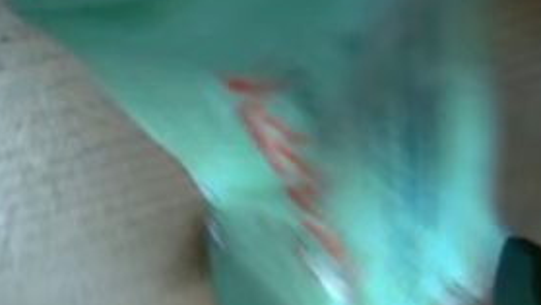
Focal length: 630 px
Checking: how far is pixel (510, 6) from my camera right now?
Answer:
about 0.161m
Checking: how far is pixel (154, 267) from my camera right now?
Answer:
about 0.148m
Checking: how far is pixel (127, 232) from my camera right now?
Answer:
about 0.137m
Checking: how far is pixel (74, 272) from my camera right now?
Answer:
about 0.136m
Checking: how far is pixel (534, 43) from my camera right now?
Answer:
about 0.174m
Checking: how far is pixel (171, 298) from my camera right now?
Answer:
about 0.157m
